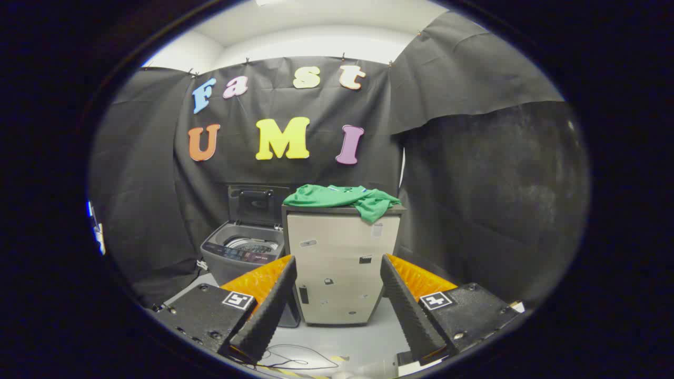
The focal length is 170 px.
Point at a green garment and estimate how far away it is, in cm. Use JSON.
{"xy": [342, 198], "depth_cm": 51.9}
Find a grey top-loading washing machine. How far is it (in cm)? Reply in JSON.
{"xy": [244, 252], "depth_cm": 60.5}
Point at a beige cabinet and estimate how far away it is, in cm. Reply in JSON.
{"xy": [340, 263], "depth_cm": 57.2}
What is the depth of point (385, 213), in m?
0.52
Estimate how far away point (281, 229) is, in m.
0.79
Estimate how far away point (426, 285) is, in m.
0.09
